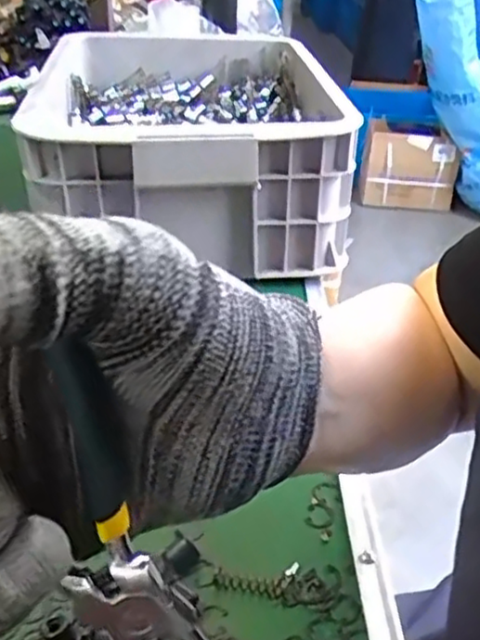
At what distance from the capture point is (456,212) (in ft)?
7.733

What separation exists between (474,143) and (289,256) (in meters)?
1.508

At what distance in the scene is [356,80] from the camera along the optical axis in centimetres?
223.4

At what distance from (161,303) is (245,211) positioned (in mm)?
467

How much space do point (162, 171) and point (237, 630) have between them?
1.161ft

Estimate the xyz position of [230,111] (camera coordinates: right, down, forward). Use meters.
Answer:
(-0.010, -0.230, 0.775)

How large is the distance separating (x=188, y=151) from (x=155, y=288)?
1.421 feet

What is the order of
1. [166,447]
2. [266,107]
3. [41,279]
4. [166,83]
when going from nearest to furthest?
[41,279]
[166,447]
[266,107]
[166,83]

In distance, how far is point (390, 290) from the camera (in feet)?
1.188

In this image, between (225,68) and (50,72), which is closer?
(50,72)

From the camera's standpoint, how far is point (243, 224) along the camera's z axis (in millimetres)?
609

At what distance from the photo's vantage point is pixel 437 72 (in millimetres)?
1763

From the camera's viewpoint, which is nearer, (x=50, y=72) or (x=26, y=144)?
(x=26, y=144)

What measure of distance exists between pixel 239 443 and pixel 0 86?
93.0 cm

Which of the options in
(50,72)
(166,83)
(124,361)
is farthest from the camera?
(166,83)

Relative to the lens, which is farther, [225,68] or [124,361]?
[225,68]

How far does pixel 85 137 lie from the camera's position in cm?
54.3

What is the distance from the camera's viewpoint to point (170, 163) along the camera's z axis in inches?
21.89

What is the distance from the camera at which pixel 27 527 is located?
0.151m

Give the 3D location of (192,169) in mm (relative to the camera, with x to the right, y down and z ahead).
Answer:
(-38, -121, 561)

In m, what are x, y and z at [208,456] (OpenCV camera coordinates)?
(-0.008, 0.034, 0.173)

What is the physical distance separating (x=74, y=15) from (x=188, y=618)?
103.0 centimetres

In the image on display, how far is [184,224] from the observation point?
602 mm
